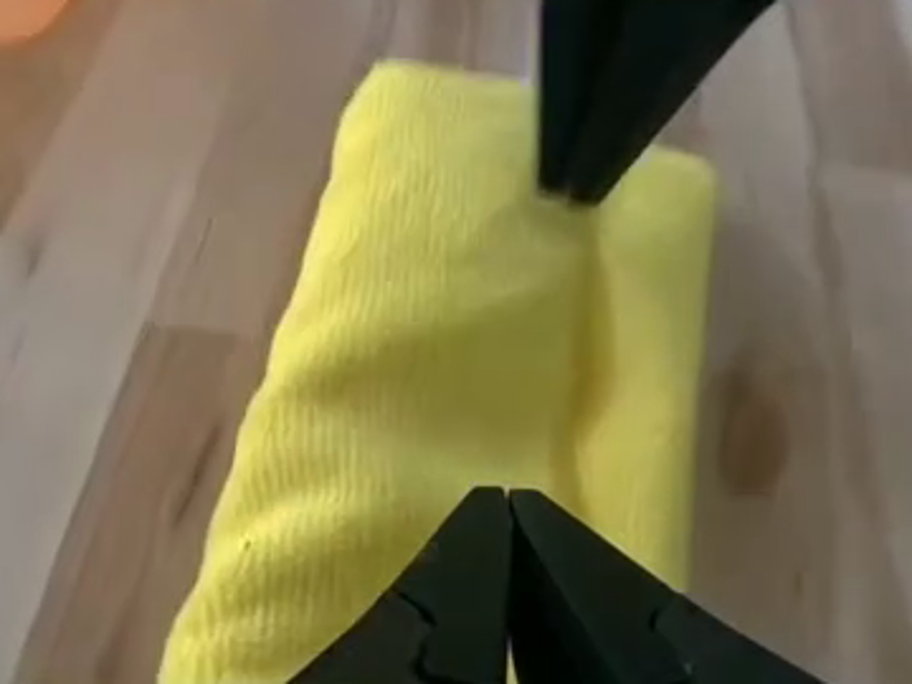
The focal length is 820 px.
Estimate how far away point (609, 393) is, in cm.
17.7
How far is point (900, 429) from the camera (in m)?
0.206
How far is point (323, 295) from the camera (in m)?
0.172
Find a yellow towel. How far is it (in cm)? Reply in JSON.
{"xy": [485, 355], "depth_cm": 16.9}
